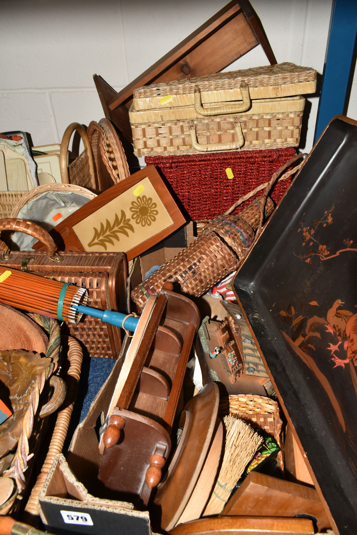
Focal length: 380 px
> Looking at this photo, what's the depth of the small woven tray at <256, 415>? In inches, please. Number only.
25.3
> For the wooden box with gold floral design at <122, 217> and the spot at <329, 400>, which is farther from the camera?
wooden box with gold floral design at <122, 217>
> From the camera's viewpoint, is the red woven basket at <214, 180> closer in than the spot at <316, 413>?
no
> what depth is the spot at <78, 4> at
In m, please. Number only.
1.000
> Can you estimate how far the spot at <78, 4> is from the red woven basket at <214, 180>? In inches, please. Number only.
23.6
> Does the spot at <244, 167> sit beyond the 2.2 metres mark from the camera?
no
